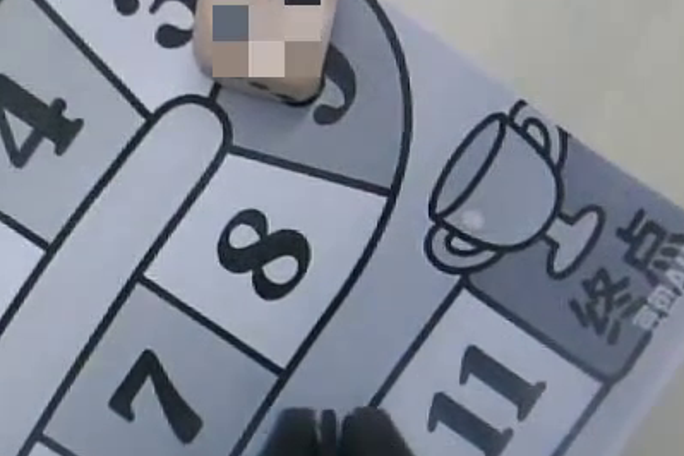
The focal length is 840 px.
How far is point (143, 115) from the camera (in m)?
0.209
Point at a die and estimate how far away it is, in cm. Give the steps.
Pixel: (259, 19)
Edge pixels: (196, 4), (330, 29)
Size in the image = sqrt((330 - 196)^2 + (29 - 4)^2) = 136 px
Real size ≈ 3.0 cm
Distance from the camera = focal length * real size / size in the image = 840 * 3.0 / 136 = 18.5 cm
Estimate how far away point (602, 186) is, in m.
0.217
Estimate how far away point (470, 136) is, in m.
0.215
